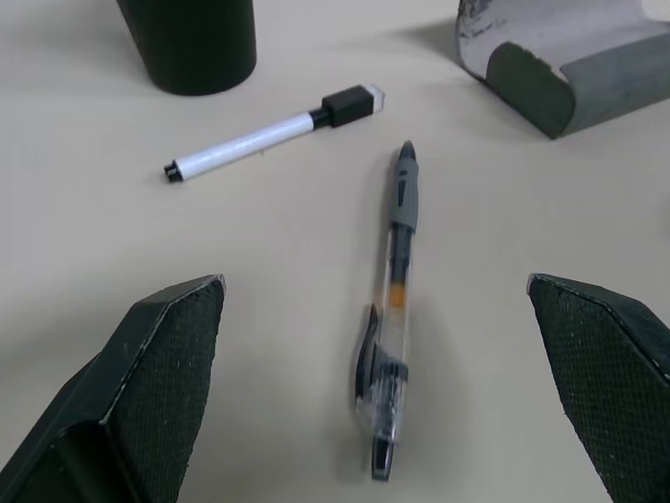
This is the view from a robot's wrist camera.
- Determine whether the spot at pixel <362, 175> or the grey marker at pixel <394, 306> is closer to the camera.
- The grey marker at pixel <394, 306>.
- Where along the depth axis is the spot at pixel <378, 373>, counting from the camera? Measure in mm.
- 132 mm.
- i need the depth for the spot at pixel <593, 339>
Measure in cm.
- 7.6 cm.
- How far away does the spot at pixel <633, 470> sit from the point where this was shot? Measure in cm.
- 6.6 cm.
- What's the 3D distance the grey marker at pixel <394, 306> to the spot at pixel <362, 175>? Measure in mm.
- 70 mm.
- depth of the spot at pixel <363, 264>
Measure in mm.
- 165 mm.
